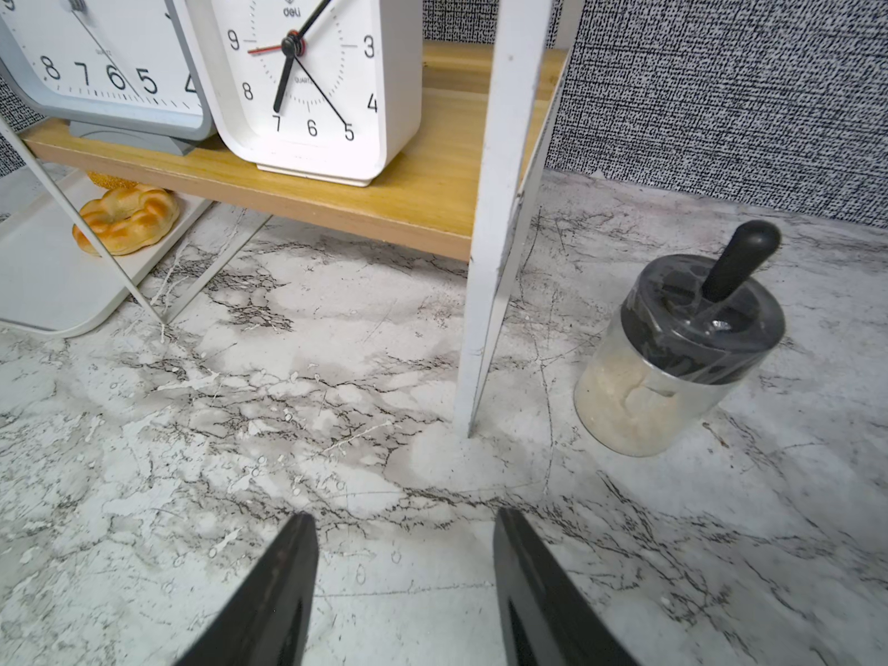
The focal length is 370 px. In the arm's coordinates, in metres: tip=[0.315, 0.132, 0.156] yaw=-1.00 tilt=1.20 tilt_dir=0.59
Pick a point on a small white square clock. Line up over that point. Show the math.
Small white square clock: pixel (308, 70)
Going straight down, the gripper lands at: (420, 616)
Gap right in the image ≈ -0.038 m
Gap up in the image ≈ 0.143 m
Image right, in the arm's axes = (cos(yaw), sin(yaw)) = (cos(-1.00), sin(-1.00)) = (0.540, -0.841)
Image up, in the arm's axes = (-sin(yaw), cos(yaw)) = (0.841, 0.540)
Move = gap right × image right + gap up × image up = -0.038 × (0.540, -0.841) + 0.143 × (0.841, 0.540) = (0.100, 0.109) m
Target = tip + move = (0.315, 0.132) + (0.100, 0.109) = (0.415, 0.241) m
Length of the move = √(0.100² + 0.109²) = 0.148 m
Already lined up (within 0.02 m)? 0.148 ≥ 0.02, so no
